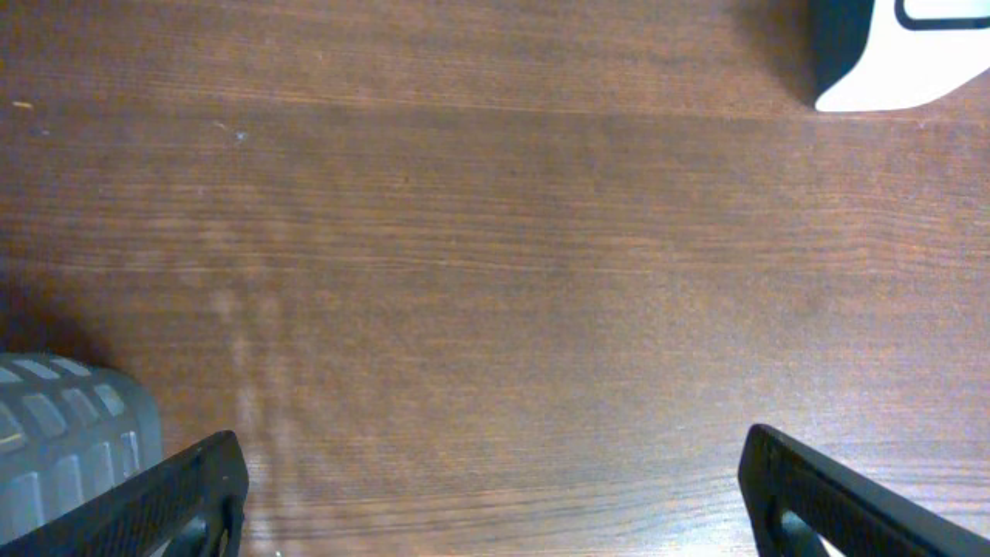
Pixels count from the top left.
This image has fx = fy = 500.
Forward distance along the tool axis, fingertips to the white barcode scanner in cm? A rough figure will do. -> ~25 cm
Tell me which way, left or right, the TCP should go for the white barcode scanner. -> right
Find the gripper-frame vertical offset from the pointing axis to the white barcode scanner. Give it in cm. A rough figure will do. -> 7 cm up
